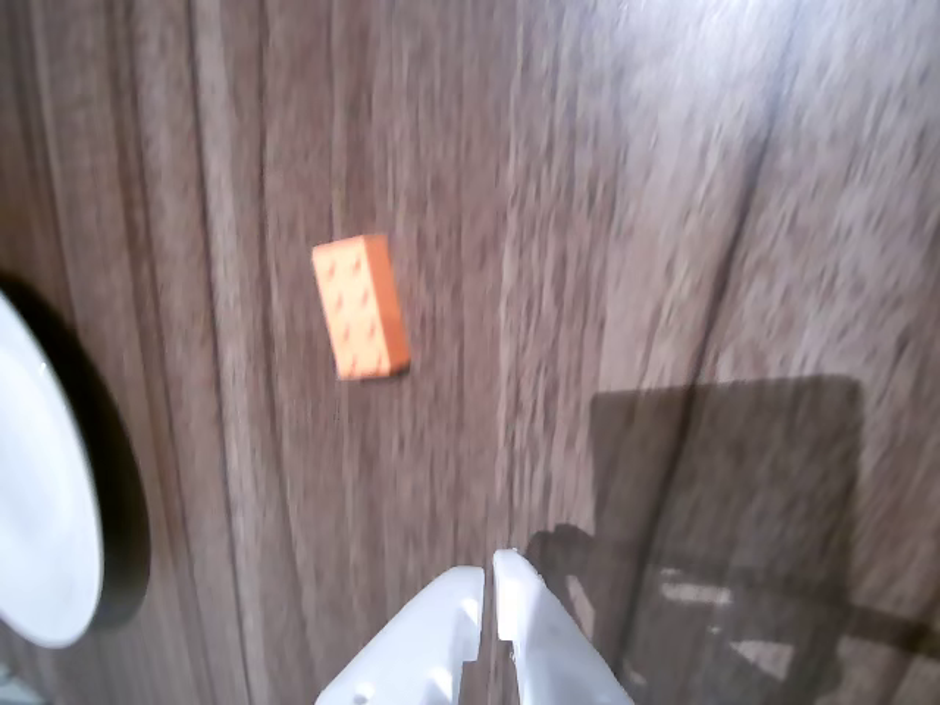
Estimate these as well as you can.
Longest side of the orange lego block @ (350, 268) — how long? Round it.
=> That's around 4 centimeters.
For a 4 centimeters opening, is the orange lego block @ (350, 268) narrow enough? Answer yes or no.
=> yes
How far are the orange lego block @ (350, 268) and the white plate @ (50, 522) from each other? Round it.
=> It comes to 23 centimeters.
Is the orange lego block @ (350, 268) farther from the camera than the white plate @ (50, 522), or is it the other way around?
=> The white plate sits farther back.
